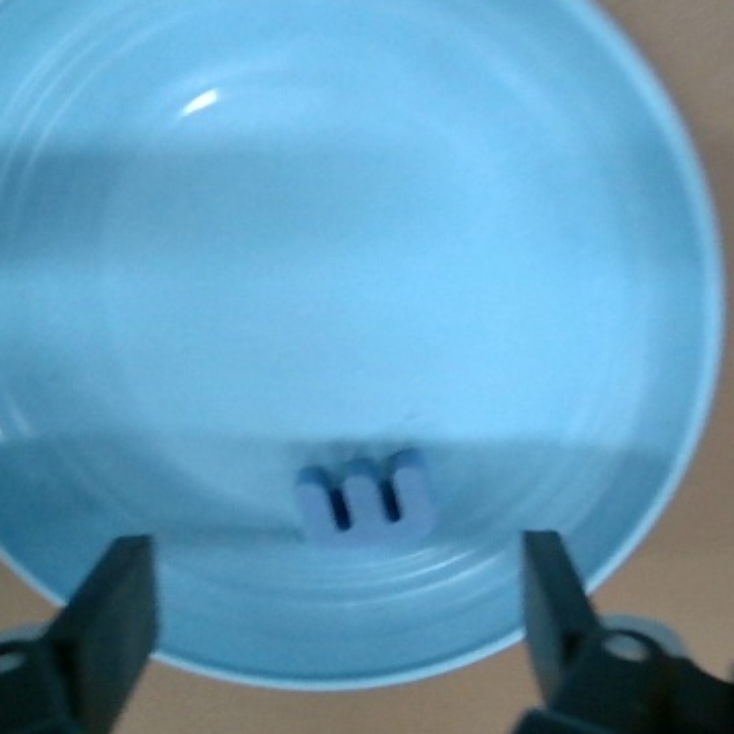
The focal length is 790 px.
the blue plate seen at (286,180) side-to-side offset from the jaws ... Left by 15 mm
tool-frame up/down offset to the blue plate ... Up by 78 mm
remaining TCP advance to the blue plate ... 42 mm
